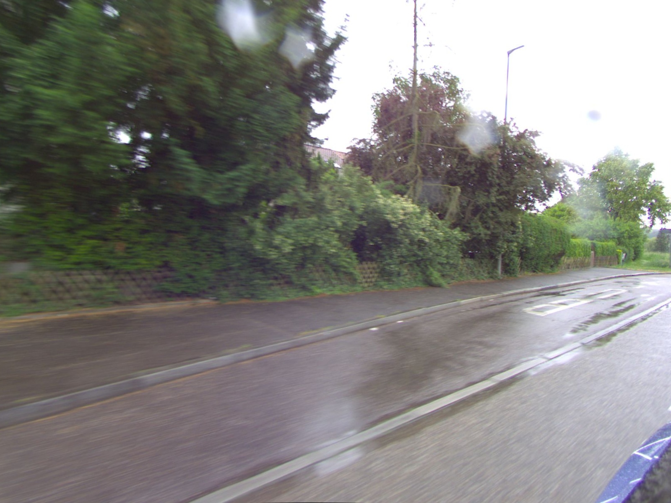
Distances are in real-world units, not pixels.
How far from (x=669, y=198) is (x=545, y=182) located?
37388 millimetres

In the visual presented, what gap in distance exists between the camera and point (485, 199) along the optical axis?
562 inches

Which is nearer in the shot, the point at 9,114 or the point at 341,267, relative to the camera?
the point at 9,114

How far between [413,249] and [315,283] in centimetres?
368

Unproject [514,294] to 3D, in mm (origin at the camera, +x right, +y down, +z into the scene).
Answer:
(5051, 1175, 12123)

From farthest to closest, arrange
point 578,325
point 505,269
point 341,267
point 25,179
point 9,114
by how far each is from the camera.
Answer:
point 505,269 > point 341,267 > point 578,325 > point 25,179 > point 9,114

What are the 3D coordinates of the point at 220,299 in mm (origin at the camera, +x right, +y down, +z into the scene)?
(-2147, 858, 7690)

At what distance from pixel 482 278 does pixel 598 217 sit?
27741 millimetres

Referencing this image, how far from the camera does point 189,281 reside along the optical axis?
7.51 metres

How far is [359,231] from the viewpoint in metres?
12.1

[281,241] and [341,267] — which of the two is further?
[341,267]

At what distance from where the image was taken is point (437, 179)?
14481 millimetres

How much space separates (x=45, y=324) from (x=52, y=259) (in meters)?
1.19

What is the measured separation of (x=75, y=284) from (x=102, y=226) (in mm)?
1005

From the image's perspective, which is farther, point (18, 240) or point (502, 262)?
point (502, 262)

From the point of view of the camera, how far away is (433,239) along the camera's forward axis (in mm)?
12185

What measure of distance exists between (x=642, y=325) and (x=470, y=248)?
9576 millimetres

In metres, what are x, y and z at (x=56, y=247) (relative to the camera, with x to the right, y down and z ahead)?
(-4.41, -0.07, 6.35)

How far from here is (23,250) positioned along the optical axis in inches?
241

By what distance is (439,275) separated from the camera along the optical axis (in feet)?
42.9

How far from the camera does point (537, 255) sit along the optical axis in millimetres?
18470

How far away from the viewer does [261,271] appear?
28.0 ft

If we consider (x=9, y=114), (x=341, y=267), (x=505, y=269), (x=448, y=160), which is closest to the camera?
(x=9, y=114)
